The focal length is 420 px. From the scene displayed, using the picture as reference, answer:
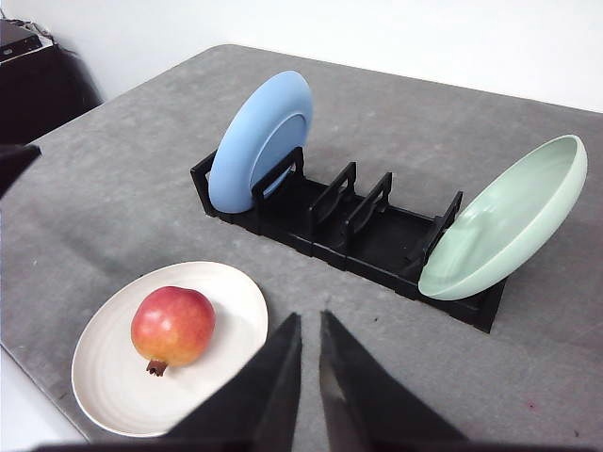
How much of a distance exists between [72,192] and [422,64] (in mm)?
668

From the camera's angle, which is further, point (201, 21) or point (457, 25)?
point (201, 21)

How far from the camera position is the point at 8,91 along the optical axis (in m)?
1.48

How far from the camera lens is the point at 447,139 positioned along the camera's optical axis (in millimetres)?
684

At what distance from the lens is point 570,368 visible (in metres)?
0.40

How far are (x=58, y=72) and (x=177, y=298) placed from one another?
5.141 ft

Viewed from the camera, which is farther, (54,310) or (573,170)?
(54,310)

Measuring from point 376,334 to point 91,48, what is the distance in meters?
1.54

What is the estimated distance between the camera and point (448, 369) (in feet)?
1.34

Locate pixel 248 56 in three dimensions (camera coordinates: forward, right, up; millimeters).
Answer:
(1018, -146, 402)

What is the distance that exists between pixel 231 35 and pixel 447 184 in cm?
74.1

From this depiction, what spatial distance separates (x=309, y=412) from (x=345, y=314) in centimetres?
11.0

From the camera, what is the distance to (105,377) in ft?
1.41

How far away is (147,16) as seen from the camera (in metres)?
1.22

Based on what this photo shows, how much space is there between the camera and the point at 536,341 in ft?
1.38

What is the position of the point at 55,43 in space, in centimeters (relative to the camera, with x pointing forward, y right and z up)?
(157.8, -94.1, 67.0)

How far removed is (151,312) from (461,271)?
0.31m

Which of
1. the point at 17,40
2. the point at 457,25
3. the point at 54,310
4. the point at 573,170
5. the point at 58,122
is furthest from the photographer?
the point at 58,122

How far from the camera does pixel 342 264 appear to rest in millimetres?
504

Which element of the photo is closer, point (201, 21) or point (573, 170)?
point (573, 170)

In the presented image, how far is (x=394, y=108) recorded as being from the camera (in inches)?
30.36

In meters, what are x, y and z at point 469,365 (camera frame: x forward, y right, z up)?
(0.410, 0.153, -0.135)

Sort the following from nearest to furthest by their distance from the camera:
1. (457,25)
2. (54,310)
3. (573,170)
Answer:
1. (573,170)
2. (54,310)
3. (457,25)
